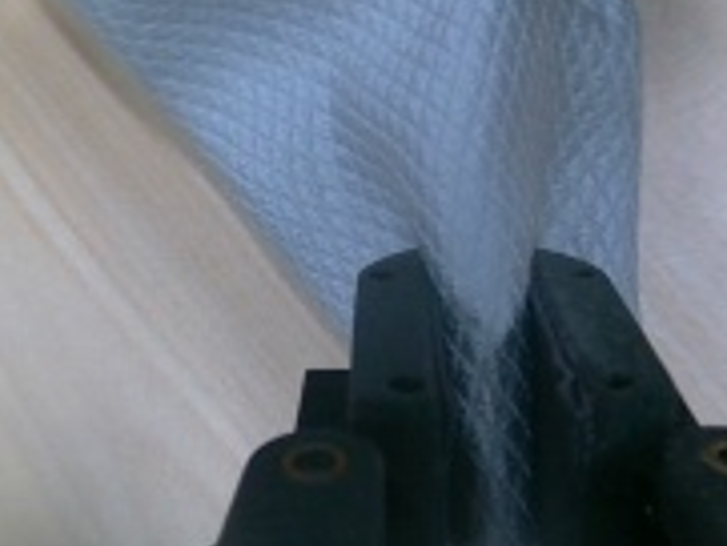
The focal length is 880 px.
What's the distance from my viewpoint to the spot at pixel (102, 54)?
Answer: That's 15.0 centimeters.
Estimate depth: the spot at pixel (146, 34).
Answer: Roughly 11.8 centimeters from the viewpoint.
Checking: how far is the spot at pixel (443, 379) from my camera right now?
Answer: 8.5 centimeters, roughly.
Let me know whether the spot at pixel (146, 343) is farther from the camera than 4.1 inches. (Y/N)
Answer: Y
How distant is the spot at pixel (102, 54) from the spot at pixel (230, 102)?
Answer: Best guess: 4.9 centimeters.
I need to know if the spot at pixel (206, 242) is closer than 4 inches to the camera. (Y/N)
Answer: N
